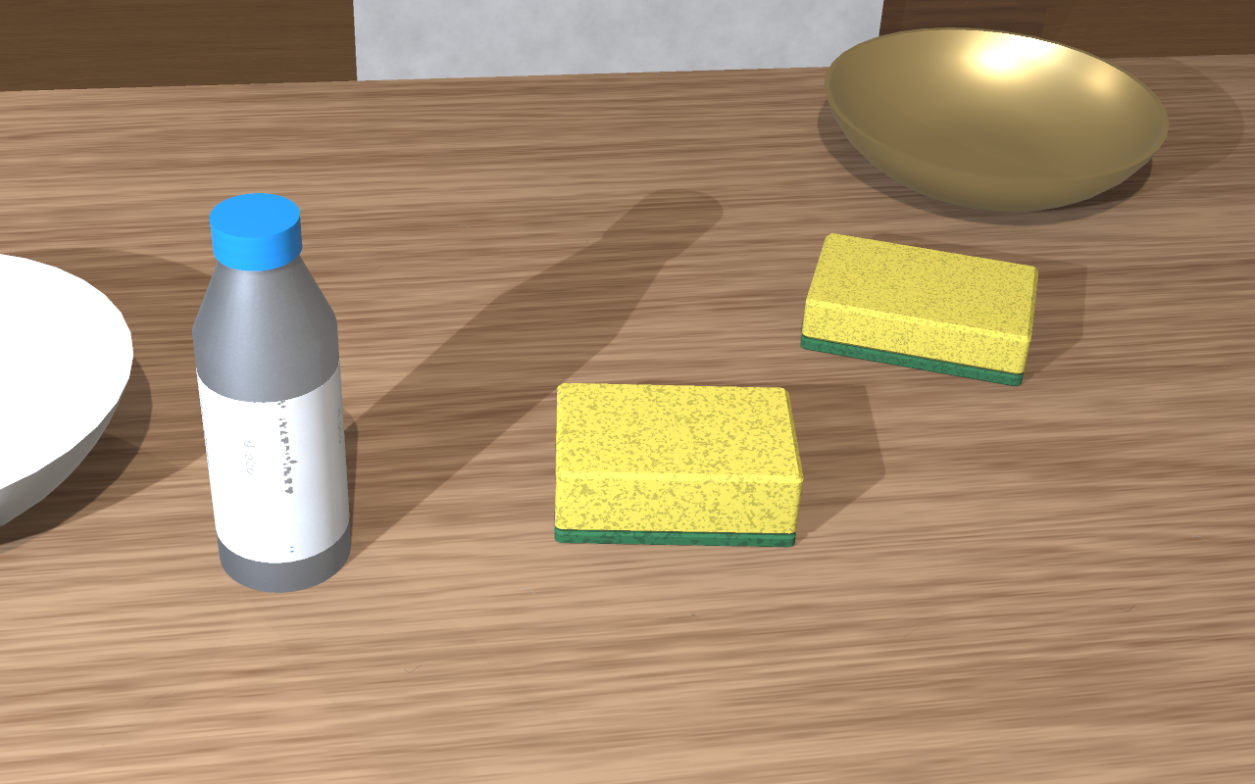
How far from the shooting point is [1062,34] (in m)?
2.607

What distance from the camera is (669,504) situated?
2.193 feet

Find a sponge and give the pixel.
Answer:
(676, 465)

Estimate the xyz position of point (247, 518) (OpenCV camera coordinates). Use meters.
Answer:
(-0.139, 0.046, 0.630)

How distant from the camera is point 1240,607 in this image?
668 mm

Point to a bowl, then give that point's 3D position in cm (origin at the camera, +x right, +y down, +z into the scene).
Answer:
(993, 117), at (21.0, -15.7, 98.7)

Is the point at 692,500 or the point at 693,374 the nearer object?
the point at 692,500

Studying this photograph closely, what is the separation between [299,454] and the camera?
0.615 meters

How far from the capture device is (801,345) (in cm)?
79.8

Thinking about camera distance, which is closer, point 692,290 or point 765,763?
point 765,763

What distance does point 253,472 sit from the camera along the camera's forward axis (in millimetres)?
616

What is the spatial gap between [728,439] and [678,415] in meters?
0.025

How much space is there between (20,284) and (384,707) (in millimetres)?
265

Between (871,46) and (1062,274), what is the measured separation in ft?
0.635

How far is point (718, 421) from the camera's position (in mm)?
690

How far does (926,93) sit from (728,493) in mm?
408

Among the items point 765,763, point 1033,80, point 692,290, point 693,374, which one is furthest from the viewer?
point 1033,80

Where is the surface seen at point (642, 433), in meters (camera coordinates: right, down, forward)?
(0.006, 0.016, 0.682)

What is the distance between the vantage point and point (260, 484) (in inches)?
24.36
